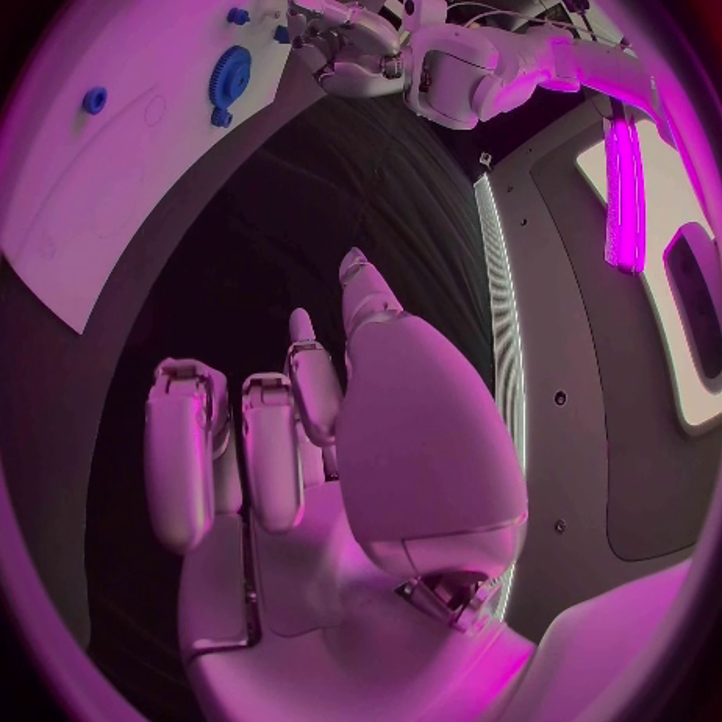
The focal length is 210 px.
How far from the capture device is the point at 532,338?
1.177 m

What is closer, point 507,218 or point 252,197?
point 252,197

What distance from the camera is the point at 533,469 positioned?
86.2 cm

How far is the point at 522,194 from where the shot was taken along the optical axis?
65.56 inches

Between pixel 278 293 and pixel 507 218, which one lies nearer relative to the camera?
pixel 278 293

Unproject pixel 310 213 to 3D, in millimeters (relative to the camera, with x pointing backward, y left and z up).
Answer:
(-641, 173, 405)

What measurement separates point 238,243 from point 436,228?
46.74 inches

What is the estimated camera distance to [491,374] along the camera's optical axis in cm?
128.5

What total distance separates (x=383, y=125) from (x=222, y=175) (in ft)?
4.960

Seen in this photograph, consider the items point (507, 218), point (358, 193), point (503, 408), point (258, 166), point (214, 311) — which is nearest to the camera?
point (214, 311)

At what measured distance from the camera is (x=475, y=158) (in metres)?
2.278

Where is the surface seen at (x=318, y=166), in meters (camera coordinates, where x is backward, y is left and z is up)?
(-0.705, 0.173, 0.633)

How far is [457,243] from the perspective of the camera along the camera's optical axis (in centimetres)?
138.4

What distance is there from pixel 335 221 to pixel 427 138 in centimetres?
205.4

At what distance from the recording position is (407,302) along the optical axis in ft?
2.795

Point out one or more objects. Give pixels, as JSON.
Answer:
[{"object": "gear", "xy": [230, 75]}]

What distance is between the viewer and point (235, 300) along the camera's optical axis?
0.452 metres

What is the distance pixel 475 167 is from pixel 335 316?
3.351 metres
